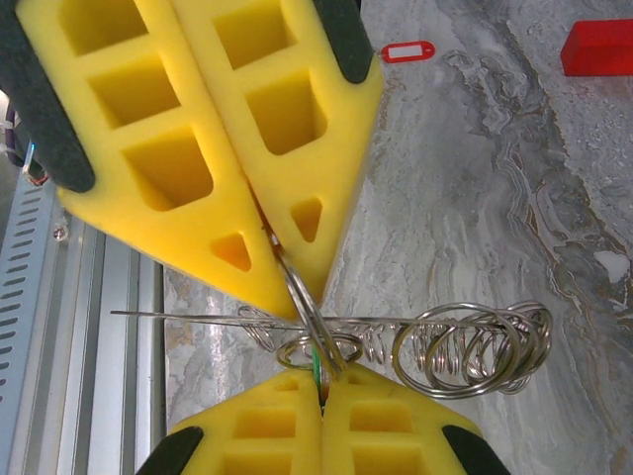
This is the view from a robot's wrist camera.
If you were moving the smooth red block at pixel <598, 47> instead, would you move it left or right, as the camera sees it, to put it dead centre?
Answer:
Left
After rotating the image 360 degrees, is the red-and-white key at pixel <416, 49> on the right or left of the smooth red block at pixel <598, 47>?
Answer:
Left
